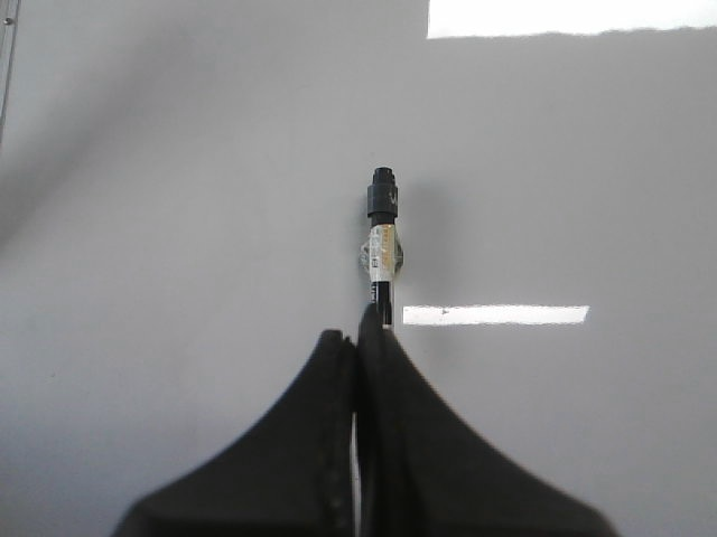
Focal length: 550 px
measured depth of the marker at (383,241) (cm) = 36
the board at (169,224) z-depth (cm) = 39
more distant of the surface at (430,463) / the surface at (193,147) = surface at (193,147)
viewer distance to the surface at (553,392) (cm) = 37
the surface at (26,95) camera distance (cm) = 42
